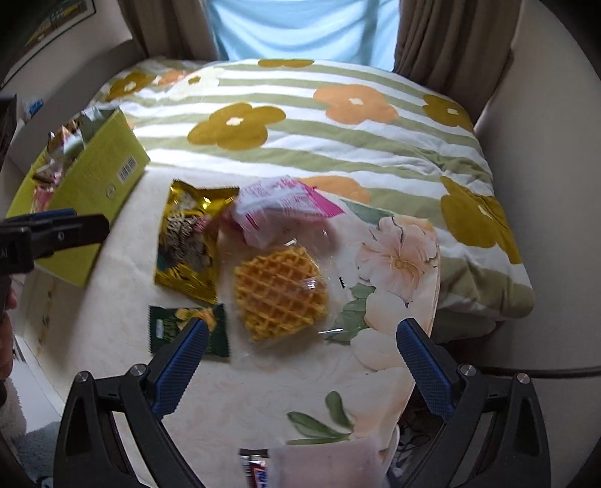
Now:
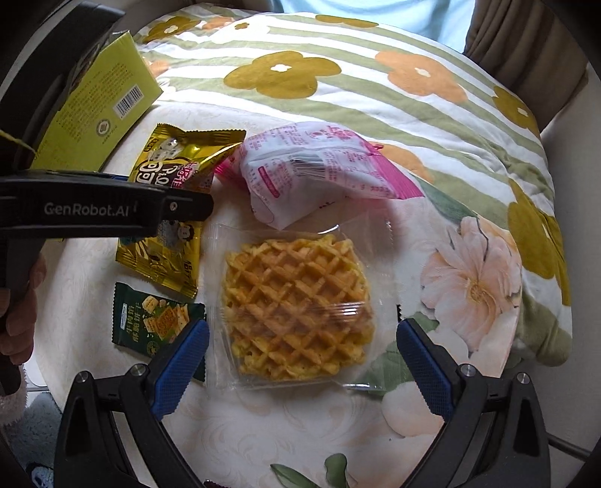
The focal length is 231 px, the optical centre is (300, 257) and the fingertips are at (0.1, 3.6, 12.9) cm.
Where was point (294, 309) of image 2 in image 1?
[279, 290]
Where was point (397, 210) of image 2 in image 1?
[331, 224]
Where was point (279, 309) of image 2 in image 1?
[270, 292]
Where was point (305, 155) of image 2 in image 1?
[270, 203]
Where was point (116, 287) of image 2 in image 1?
[150, 310]
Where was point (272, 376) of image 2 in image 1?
[274, 333]
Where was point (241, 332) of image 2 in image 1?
[251, 310]
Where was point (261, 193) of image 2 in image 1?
[249, 229]
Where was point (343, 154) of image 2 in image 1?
[292, 198]
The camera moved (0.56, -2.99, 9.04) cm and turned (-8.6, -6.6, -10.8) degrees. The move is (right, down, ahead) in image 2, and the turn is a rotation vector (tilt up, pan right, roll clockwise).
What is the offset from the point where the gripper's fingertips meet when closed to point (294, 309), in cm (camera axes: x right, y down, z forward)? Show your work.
Match in image 1: (279, 290)
Lens distortion: small
With the camera's turn undone = (279, 290) rotated by (8.6, 6.6, 10.8) degrees = (303, 253)
Disparity in y = 253 - 309 = -56 px
Pixels from centre = 253 - 257 = -4 px
Depth = (focal length * move down - pixels from centre * move ahead) / disparity = (231 * (-2.99) - (-4) * 9.04) / (-56) = (-690.69 - (-36.16)) / (-56) = -654.53 / (-56) = 11.7 cm
Right of the camera = (x - centre x) * depth / focal length = (294 - 300) * 11.7 / 231 = -0.3 cm
Down from the camera = (y - centre y) * depth / focal length = (309 - 257) * 11.7 / 231 = 2.6 cm
Offset = (right, down, depth) - fingertips = (-0.3, 2.6, 11.7) - (0.1, 3.6, 12.9) = (-0.4, -1.0, -1.2) cm
Between the fingers? maybe
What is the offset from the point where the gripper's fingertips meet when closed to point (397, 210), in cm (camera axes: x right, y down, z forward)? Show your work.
Match in image 1: (331, 224)
Lens distortion: too large to triangulate
Depth ≈ 15.2 cm
Right of the camera ≈ 6.9 cm
Down from the camera ≈ -3.3 cm
Offset = (right, down, depth) - fingertips = (6.9, -3.3, 15.2) - (0.1, 3.6, 12.9) = (6.8, -6.9, 2.3) cm
Between the fingers? no
